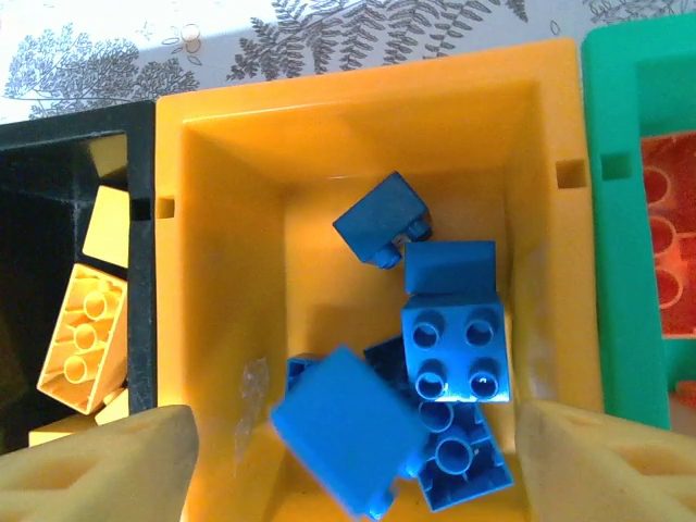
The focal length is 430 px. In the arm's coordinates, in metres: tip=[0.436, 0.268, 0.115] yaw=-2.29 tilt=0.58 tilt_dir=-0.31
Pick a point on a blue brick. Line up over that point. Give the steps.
Blue brick: pixel (452, 332)
Going straight down, the gripper lands at: (378, 396)
Gap right in the picture ~ 0.019 m
Gap up in the picture ~ 0.016 m
Picture right, in the arm's axes = (cos(yaw), sin(yaw)) = (cos(-2.29), sin(-2.29)) = (-0.659, -0.752)
Picture up, in the arm's axes = (-sin(yaw), cos(yaw)) = (0.752, -0.659)
Move = gap right * picture right + gap up * picture up = 0.019 * (-0.659, -0.752) + 0.016 * (0.752, -0.659) = (0.000, -0.025) m
Target = tip + move = (0.436, 0.268) + (0.000, -0.025) = (0.436, 0.243) m
Length of the move = sqrt(0.000**2 + (-0.025)**2) = 0.025 m
Lined up before the move (within 0.02 m)? 0.025 >= 0.02, so no
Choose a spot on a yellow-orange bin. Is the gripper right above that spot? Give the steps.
Yellow-orange bin: pixel (264, 162)
Going straight down, the gripper lands at: (378, 396)
Gap right in the picture ~ -0.046 m
Gap up in the picture ~ 0.078 m
Picture right, in the arm's axes = (cos(yaw), sin(yaw)) = (cos(-2.29), sin(-2.29)) = (-0.659, -0.752)
Picture up, in the arm's axes = (-sin(yaw), cos(yaw)) = (0.752, -0.659)
Move = gap right * picture right + gap up * picture up = -0.046 * (-0.659, -0.752) + 0.078 * (0.752, -0.659) = (0.089, -0.017) m
Target = tip + move = (0.436, 0.268) + (0.089, -0.017) = (0.525, 0.251) m
Length of the move = sqrt(0.089**2 + (-0.017)**2) = 0.091 m
Lined up (within 0.02 m)? 0.091 >= 0.02, so no
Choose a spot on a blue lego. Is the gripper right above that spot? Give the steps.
Blue lego: pixel (389, 218)
Going straight down, the gripper lands at: (378, 396)
Gap right in the picture ~ -0.001 m
Gap up in the picture ~ 0.056 m
Picture right, in the arm's axes = (cos(yaw), sin(yaw)) = (cos(-2.29), sin(-2.29)) = (-0.659, -0.752)
Picture up, in the arm's axes = (-sin(yaw), cos(yaw)) = (0.752, -0.659)
Move = gap right * picture right + gap up * picture up = -0.001 * (-0.659, -0.752) + 0.056 * (0.752, -0.659) = (0.043, -0.036) m
Target = tip + move = (0.436, 0.268) + (0.043, -0.036) = (0.479, 0.232) m
Length of the move = sqrt(0.043**2 + (-0.036)**2) = 0.056 m
Lined up (within 0.02 m)? 0.056 >= 0.02, so no
